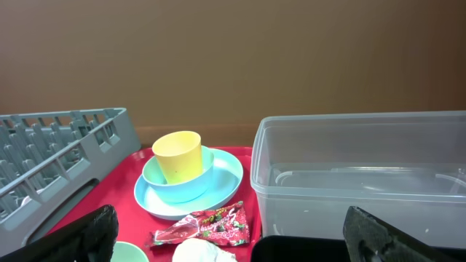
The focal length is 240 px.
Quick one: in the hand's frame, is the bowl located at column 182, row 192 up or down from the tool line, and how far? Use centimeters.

The TCP, moving up or down in gripper coordinates to center on the bowl located at column 182, row 192, needs to go 15.5 cm down.

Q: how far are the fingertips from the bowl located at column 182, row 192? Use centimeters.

Around 26.7 cm, I'd say.

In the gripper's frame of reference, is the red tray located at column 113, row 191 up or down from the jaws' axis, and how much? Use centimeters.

The TCP, moving up or down in the gripper frame to center on the red tray located at column 113, row 191, needs to go 20.3 cm down.

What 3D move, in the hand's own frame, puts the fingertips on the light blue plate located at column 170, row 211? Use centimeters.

It's 9.0 cm to the left, 18.2 cm down and 19.5 cm forward in the gripper's frame.

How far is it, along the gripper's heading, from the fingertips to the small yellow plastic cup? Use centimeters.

About 23.7 cm.

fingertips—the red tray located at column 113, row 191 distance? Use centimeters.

Something like 39.3 cm.

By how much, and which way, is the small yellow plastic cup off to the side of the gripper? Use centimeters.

Maybe 8.2 cm to the left.

